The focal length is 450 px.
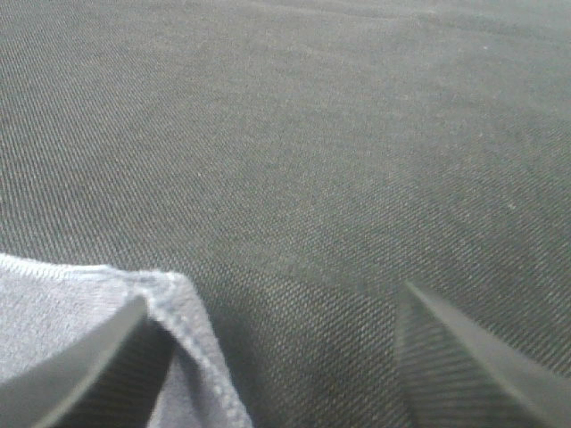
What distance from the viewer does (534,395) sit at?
0.069 metres

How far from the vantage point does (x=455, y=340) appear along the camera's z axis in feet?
0.287

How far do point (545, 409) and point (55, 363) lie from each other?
0.256ft

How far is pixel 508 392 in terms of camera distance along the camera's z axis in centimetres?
7.0

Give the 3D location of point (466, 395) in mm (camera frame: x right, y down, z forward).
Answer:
(33, 36, 82)

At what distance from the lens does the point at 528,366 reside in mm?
78

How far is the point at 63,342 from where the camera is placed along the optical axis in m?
0.134

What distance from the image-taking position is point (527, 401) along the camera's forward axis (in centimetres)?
6.7

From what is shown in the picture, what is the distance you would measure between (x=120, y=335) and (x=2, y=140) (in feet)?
0.481

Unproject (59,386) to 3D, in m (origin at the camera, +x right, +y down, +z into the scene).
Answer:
(-0.035, 0.029, 0.071)

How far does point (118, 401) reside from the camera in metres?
0.083

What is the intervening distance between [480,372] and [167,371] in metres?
0.074

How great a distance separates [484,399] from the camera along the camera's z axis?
0.247ft

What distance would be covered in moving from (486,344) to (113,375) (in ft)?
0.228

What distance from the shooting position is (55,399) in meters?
0.066

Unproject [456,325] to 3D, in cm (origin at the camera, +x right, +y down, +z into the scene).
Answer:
(3.5, 2.6, 9.3)
